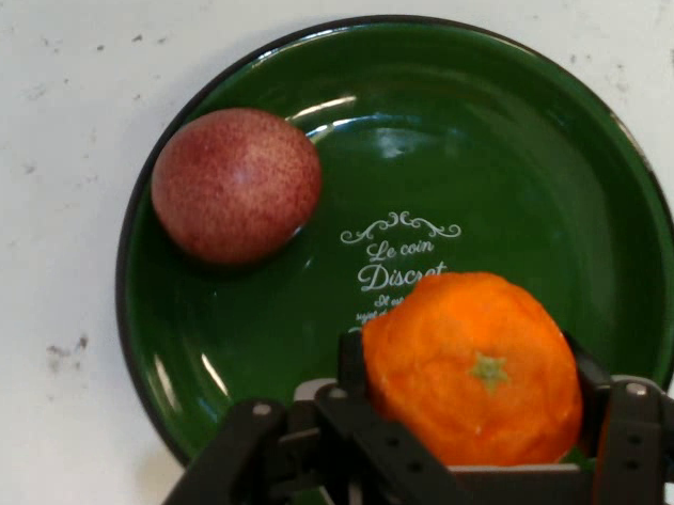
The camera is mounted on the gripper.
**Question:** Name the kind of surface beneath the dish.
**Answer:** A white, scuffed surface with dark specks

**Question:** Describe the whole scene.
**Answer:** A glossy green plate with a dark rim and white decorative lettering sits on a scuffed white surface. A reddish, speckled round fruit rests at the plate's upper left. At the lower right, black gripper fingers are around an orange citrus fruit.

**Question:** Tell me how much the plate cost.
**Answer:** The photo doesn't show what the plate cost, so I can't tell.

**Question:** depth of the orange near column 472, row 369
Tell me briefly.
**Answer:** Depth: 0.147 m.

**Question:** Looking at this photo, would you say the green plate near column 593, row 188 is nearer to the camera than the reddish fruit near column 237, row 185? (yes/no)
**Answer:** No

**Question:** From where the camera sits, does the spot at pixel column 501, row 456 lie nearer than the spot at pixel column 14, row 172? (yes/no)
**Answer:** Yes

